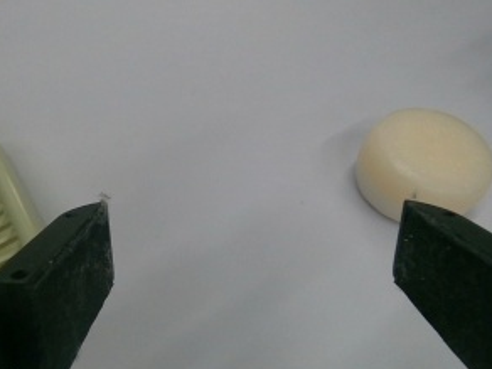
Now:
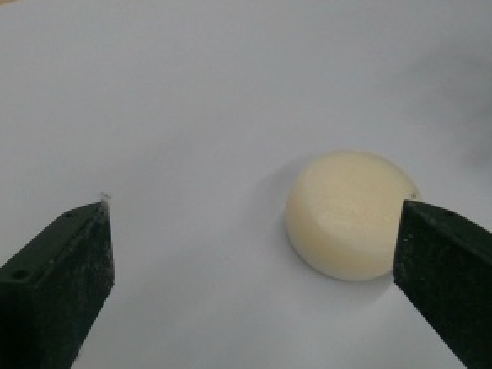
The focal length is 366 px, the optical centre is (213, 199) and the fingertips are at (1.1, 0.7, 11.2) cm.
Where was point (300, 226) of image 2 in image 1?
[372, 176]
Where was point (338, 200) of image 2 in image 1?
[409, 153]
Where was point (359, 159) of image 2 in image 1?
[431, 116]
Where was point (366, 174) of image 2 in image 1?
[438, 129]
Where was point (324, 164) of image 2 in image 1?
[396, 120]
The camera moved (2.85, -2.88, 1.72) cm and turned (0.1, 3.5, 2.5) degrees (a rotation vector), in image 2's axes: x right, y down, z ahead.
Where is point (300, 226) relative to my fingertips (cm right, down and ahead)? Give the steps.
In image 1: (372, 176)
Lens distortion: small
Without the rotation = (372, 176) rotated by (-0.1, -3.5, -2.5) degrees = (345, 171)
Shift in y = 171 − 226 = -55 px
Pixels from centre = 171 − 199 = -28 px
Depth = (focal length × move down − pixels from centre × move ahead) / shift = (366 × (-2.88) − (-28) × 1.72) / (-55) = (-1054.08 − (-48.16)) / (-55) = -1005.92 / (-55) = 18.3 cm
Right of the camera = (x − centre x) × depth / focal length = (300 − 213) × 18.3 / 366 = 4.4 cm
Down from the camera = (y − centre y) × depth / focal length = (226 − 199) × 18.3 / 366 = 1.4 cm
Offset = (right, down, depth) − fingertips = (4.4, 1.4, 18.3) − (1.1, 0.7, 11.2) = (3.3, 0.7, 7.1) cm
Between the fingers? no
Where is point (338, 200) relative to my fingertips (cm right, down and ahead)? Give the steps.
In image 1: (409, 153)
Lens distortion: small
Without the rotation = (409, 153) rotated by (-0.1, -3.5, -2.5) degrees = (379, 147)
Shift in y = 147 − 200 = -53 px
Pixels from centre = 147 − 199 = -52 px
Depth = (focal length × move down − pixels from centre × move ahead) / shift = (366 × (-2.88) − (-52) × 1.72) / (-53) = (-1054.08 − (-89.44)) / (-53) = -964.64 / (-53) = 18.2 cm
Right of the camera = (x − centre x) × depth / focal length = (338 − 213) × 18.2 / 366 = 6.2 cm
Down from the camera = (y − centre y) × depth / focal length = (200 − 199) × 18.2 / 366 = 0.0 cm
Offset = (right, down, depth) − fingertips = (6.2, 0.0, 18.2) − (1.1, 0.7, 11.2) = (5.1, -0.7, 7.0) cm
Between the fingers? no
